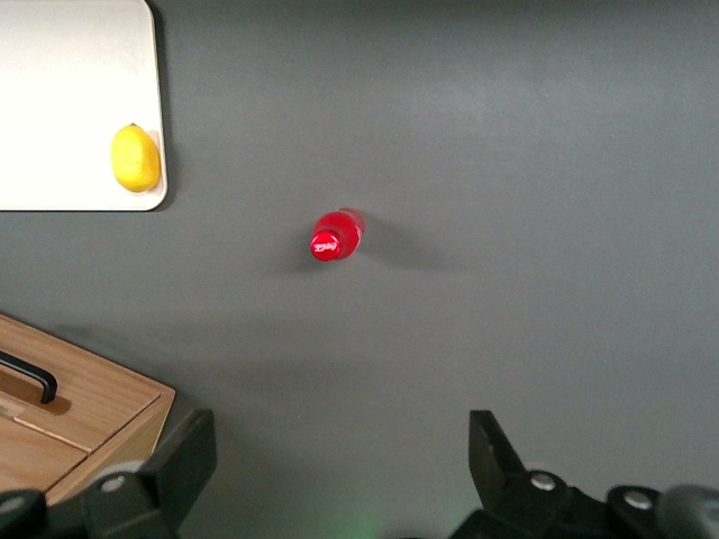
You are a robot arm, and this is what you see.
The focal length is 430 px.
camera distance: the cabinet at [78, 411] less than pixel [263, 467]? Yes
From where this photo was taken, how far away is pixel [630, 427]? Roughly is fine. 622 mm
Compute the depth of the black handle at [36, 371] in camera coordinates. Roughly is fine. 496 mm
